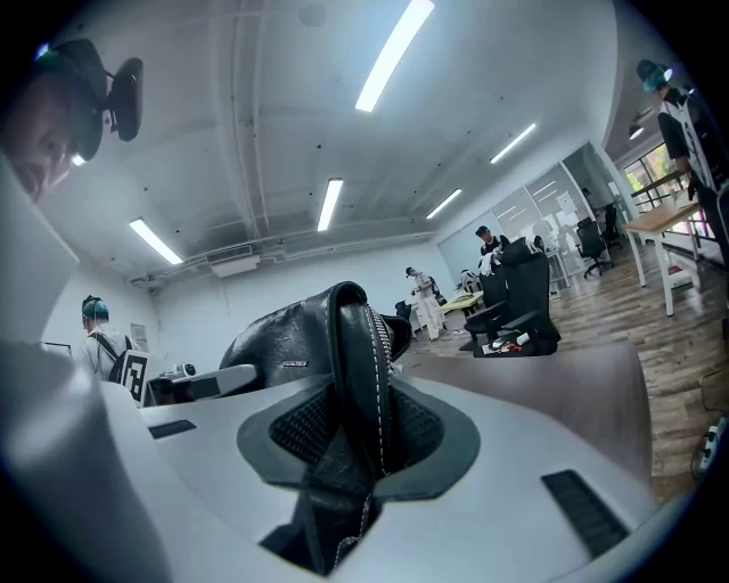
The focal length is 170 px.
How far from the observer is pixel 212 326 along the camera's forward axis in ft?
9.776

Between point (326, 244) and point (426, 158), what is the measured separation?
124.86 inches

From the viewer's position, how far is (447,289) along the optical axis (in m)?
5.154

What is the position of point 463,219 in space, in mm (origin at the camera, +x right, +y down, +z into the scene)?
(3054, -2112, 4616)

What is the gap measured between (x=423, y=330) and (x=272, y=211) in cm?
458.9

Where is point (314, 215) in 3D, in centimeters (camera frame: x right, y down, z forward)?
(-117.2, -177.7, 394.8)

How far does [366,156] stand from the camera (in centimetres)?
280.6

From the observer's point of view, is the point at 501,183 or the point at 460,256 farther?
the point at 460,256

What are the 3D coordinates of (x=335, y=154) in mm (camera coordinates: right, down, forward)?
(-475, -2325, 2522)

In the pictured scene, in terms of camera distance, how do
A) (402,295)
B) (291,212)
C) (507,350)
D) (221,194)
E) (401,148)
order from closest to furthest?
(507,350) < (221,194) < (401,148) < (291,212) < (402,295)

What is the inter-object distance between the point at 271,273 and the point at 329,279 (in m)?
1.383

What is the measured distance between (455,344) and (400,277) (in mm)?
2576

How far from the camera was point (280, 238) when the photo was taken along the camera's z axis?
306.7 cm

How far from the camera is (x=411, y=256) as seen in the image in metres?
5.198

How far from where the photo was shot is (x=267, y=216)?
3211 mm

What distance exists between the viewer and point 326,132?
205.1cm

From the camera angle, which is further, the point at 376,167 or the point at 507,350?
the point at 376,167

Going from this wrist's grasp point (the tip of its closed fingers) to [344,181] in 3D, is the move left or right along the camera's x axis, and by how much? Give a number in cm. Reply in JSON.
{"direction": "left", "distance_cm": 37.8}

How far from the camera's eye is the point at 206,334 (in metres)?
2.887

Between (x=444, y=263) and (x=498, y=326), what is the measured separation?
4309 millimetres

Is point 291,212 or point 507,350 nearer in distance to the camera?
point 507,350

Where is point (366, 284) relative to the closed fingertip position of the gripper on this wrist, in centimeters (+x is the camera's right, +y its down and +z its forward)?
(9.1, -16.2, 428.8)

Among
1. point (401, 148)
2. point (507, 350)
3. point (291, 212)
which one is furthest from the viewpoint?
point (291, 212)

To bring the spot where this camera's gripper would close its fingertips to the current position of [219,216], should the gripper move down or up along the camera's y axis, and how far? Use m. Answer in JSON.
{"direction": "up", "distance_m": 1.327}

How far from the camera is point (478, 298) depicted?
205.5 cm

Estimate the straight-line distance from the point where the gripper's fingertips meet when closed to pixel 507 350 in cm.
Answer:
144.5

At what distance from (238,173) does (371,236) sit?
3.486m
